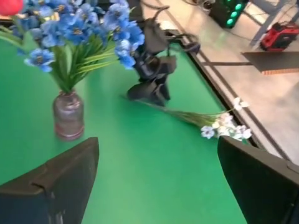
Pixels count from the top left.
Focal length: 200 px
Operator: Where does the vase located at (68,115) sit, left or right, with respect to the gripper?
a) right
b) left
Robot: b
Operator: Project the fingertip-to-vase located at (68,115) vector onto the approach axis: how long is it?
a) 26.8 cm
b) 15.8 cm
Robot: a
